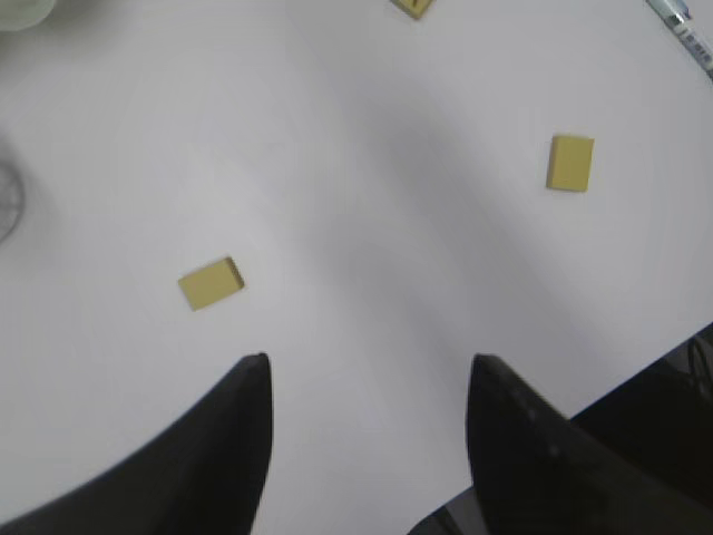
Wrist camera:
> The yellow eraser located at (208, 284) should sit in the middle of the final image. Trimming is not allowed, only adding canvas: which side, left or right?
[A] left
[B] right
[A]
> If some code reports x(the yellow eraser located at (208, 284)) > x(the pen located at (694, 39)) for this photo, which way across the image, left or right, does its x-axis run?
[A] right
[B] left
[B]
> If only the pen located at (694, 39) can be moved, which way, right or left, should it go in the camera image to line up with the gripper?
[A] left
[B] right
[A]
